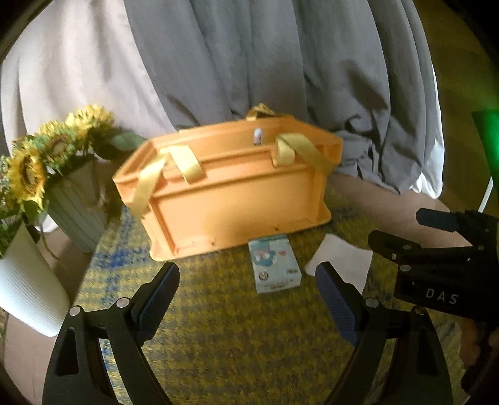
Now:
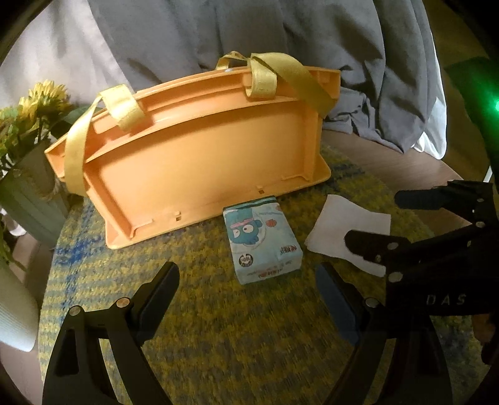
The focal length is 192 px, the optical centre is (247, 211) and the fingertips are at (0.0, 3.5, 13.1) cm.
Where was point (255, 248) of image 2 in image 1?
[269, 269]
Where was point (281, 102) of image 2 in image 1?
[296, 169]
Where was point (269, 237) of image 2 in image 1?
[280, 262]
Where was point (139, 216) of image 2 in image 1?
[182, 238]
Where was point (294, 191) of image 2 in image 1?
[301, 229]
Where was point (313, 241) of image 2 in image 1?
[311, 267]
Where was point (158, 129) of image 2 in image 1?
[211, 182]
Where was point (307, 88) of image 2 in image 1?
[316, 160]
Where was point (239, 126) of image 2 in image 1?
[265, 182]
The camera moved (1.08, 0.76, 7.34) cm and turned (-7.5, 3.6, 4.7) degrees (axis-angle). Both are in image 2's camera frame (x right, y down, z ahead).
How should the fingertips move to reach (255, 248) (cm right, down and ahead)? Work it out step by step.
In image 1: (269, 269)
Lens distortion: small
Without the rotation = (269, 269) rotated by (7.5, -3.6, -4.7) degrees = (260, 241)
Parallax in y = 241 - 248 = -7 px, too small to triangulate
Estimated depth ≈ 14.1 cm
Right of the camera = (x - centre x) · depth / focal length = (255 - 247) · 14.1 / 192 = 0.6 cm
Down from the camera = (y - centre y) · depth / focal length = (248 - 211) · 14.1 / 192 = 2.7 cm
Offset = (right, down, depth) - fingertips = (0.6, 2.7, 14.1) - (0.0, 3.5, 13.1) = (0.6, -0.8, 1.0) cm
Would closing now pinch that exact spot? maybe
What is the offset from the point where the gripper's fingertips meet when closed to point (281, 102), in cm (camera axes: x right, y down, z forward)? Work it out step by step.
In image 1: (296, 169)
Lens distortion: too large to triangulate
Estimated depth ≈ 13.8 cm
Right of the camera ≈ 2.8 cm
Down from the camera ≈ -9.1 cm
Offset = (right, down, depth) - fingertips = (2.8, -9.1, 13.8) - (0.0, 3.5, 13.1) = (2.8, -12.6, 0.7) cm
Would closing now pinch that exact spot? no
